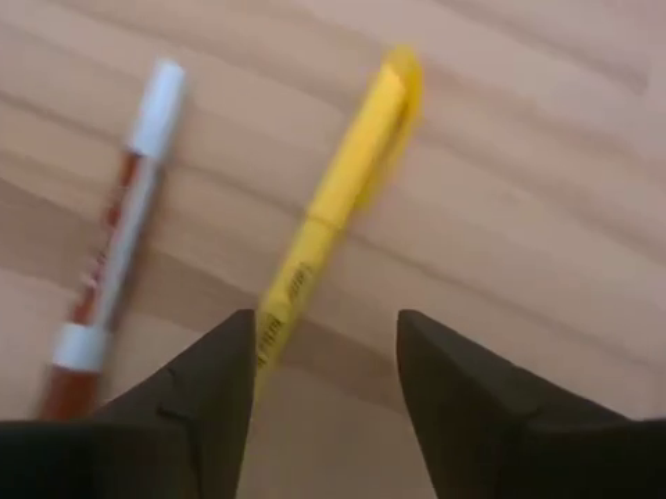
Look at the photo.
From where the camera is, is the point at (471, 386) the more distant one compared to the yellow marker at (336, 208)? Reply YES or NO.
NO

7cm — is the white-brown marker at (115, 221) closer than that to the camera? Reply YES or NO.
NO

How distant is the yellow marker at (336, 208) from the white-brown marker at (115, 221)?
I'd say 6.3cm.

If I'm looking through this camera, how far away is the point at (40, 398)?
About 11.4cm.

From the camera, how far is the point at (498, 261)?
I'd estimate 13.9cm.

